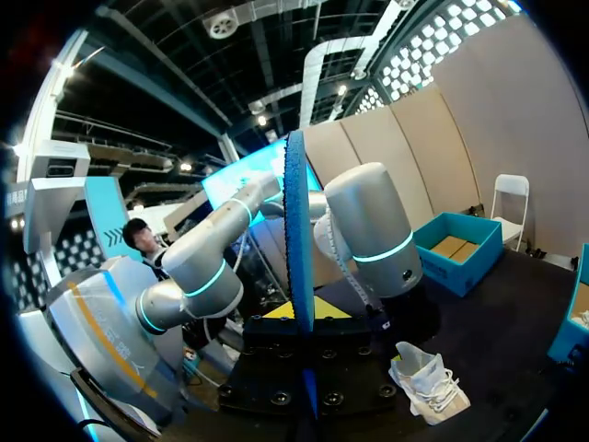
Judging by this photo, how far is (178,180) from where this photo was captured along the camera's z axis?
518.0cm

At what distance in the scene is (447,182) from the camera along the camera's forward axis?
7.034ft

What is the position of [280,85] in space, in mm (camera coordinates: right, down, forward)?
(-717, -3680, 4041)

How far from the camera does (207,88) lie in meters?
3.101

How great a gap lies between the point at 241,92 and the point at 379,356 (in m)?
5.469

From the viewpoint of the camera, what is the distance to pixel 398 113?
2.108 metres

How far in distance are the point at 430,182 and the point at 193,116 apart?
486.9cm

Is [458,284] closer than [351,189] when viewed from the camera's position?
No

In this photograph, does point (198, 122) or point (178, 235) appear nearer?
point (178, 235)

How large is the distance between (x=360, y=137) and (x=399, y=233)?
7.551 feet

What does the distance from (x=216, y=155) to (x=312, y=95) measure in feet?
10.753

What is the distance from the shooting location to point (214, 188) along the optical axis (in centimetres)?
173.4

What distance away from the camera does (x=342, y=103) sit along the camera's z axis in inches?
215.90

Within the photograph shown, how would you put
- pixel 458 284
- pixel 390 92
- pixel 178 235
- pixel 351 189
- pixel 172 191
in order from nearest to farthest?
1. pixel 351 189
2. pixel 458 284
3. pixel 178 235
4. pixel 390 92
5. pixel 172 191

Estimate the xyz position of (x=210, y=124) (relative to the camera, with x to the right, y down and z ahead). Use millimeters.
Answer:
(-2558, -2669, 4118)

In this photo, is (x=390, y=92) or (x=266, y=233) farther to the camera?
(x=390, y=92)

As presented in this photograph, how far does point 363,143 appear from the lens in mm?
2187

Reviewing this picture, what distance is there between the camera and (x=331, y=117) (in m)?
6.120

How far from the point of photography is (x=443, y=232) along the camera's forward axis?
0.812m

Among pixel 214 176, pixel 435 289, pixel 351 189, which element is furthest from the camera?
pixel 214 176

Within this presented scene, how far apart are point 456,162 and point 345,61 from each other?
4058 mm

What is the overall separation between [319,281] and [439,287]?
1.796 m

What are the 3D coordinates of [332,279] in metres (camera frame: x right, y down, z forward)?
(0.299, 0.634, 2.251)
